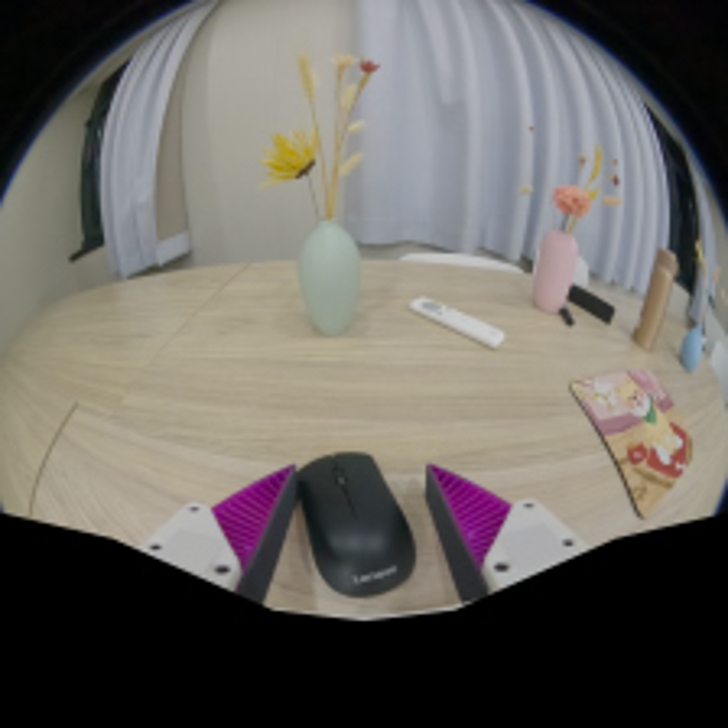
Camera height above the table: 189 mm
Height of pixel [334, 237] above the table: 123 mm
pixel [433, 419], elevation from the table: 0 mm
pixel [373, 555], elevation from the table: 54 mm
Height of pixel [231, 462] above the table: 0 mm
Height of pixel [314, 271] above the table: 88 mm
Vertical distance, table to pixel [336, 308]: 41 mm
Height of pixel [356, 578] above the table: 49 mm
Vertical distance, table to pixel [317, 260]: 100 mm
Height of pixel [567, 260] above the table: 107 mm
